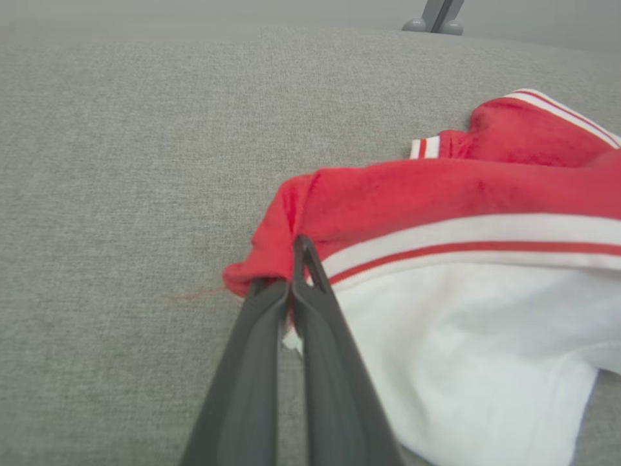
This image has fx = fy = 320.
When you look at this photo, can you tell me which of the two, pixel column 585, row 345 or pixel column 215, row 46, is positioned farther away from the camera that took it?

Pixel column 215, row 46.

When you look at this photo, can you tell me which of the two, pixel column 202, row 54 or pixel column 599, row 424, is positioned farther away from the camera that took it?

Pixel column 202, row 54.

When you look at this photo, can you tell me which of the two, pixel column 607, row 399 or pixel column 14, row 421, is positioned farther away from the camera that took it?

Pixel column 607, row 399.

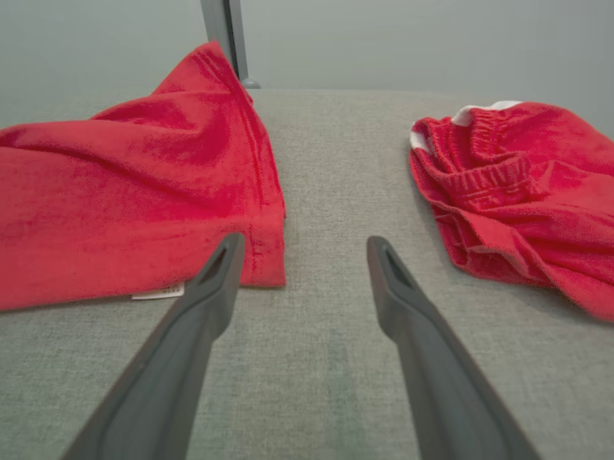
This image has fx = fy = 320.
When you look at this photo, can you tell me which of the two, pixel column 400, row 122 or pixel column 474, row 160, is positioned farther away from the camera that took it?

Pixel column 400, row 122.

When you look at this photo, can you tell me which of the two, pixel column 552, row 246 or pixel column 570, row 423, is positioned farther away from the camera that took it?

Pixel column 552, row 246.

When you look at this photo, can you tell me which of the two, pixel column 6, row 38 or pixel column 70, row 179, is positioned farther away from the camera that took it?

Pixel column 6, row 38.

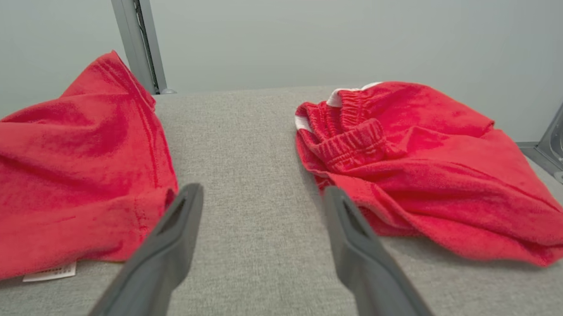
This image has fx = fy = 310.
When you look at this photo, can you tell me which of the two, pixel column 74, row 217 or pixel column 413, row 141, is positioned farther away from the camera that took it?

Pixel column 413, row 141.

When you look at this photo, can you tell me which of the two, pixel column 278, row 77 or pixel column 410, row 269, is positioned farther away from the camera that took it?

Pixel column 278, row 77.

